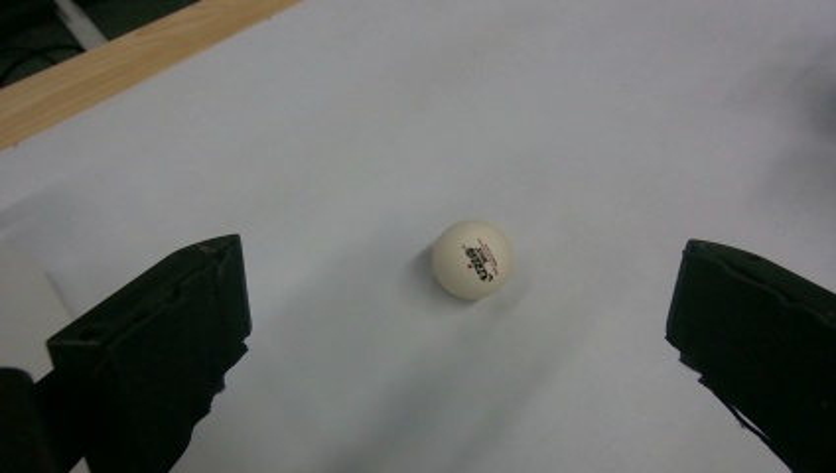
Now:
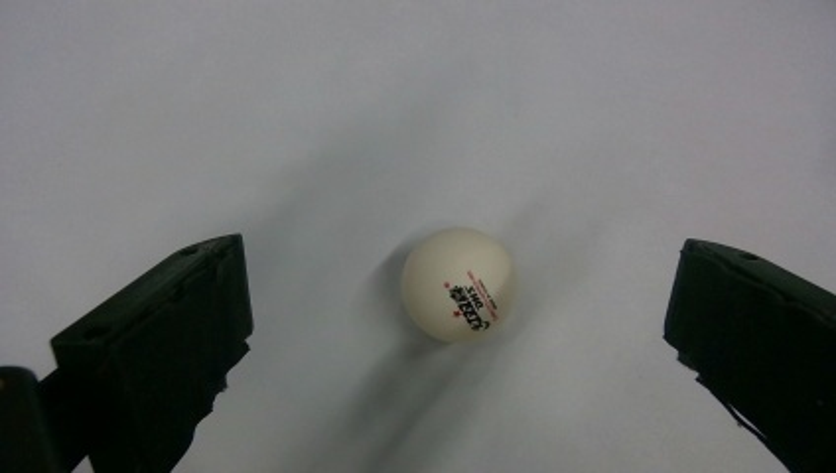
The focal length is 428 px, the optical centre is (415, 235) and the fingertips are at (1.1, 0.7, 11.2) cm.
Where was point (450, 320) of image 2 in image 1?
[464, 271]
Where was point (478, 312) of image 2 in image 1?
[484, 265]
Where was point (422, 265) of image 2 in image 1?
[446, 239]
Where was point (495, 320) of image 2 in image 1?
[496, 275]
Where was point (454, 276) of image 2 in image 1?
[468, 241]
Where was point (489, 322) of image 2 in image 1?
[492, 275]
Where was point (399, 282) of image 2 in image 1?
[431, 260]
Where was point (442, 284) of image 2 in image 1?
[460, 246]
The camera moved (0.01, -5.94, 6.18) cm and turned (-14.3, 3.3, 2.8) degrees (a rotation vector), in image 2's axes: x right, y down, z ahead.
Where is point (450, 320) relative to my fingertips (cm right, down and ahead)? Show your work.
In image 1: (464, 271)
Lens distortion: small
Corrected for the turn = (464, 271) rotated by (14.3, -3.3, -2.8) degrees = (439, 162)
Shift in y = 162 - 320 = -158 px
Pixels from centre = 162 - 235 = -73 px
Depth = (focal length * move down - pixels from centre * move ahead) / shift = (428 * (-5.94) - (-73) * 6.18) / (-158) = (-2542.32 - (-451.14)) / (-158) = -2091.18 / (-158) = 13.2 cm
Right of the camera = (x - centre x) * depth / focal length = (450 - 415) * 13.2 / 428 = 1.1 cm
Down from the camera = (y - centre y) * depth / focal length = (320 - 235) * 13.2 / 428 = 2.6 cm
From the fingertips = (right, down, depth) - fingertips = (1.1, 2.6, 13.2) - (1.1, 0.7, 11.2) = (0.0, 1.9, 2.0) cm
Between the fingers? no
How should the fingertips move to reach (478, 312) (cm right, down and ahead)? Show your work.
In image 1: (484, 265)
Lens distortion: small
Corrected for the turn = (484, 265) rotated by (14.3, -3.3, -2.8) degrees = (458, 155)
Shift in y = 155 - 312 = -157 px
Pixels from centre = 155 - 235 = -80 px
Depth = (focal length * move down - pixels from centre * move ahead) / shift = (428 * (-5.94) - (-80) * 6.18) / (-157) = (-2542.32 - (-494.4)) / (-157) = -2047.92 / (-157) = 13.0 cm
Right of the camera = (x - centre x) * depth / focal length = (478 - 415) * 13.0 / 428 = 1.9 cm
Down from the camera = (y - centre y) * depth / focal length = (312 - 235) * 13.0 / 428 = 2.3 cm
From the fingertips = (right, down, depth) - fingertips = (1.9, 2.3, 13.0) - (1.1, 0.7, 11.2) = (0.8, 1.6, 1.8) cm
Between the fingers? no
